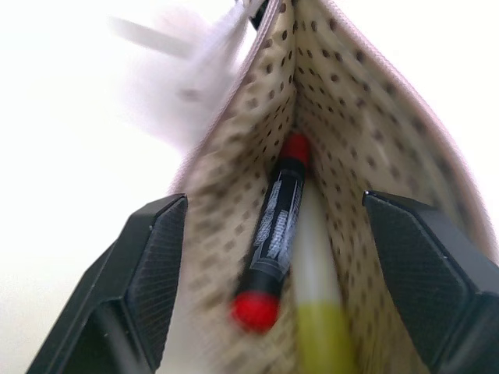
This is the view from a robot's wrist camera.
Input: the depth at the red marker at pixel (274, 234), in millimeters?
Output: ~147 mm.
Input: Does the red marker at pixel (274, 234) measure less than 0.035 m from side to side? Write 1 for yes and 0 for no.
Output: 1
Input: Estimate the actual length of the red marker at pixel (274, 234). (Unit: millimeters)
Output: ~105 mm.
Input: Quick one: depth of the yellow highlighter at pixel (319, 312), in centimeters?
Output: ~14.5 cm.
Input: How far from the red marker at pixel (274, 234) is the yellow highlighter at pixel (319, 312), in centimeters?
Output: ~4.2 cm.
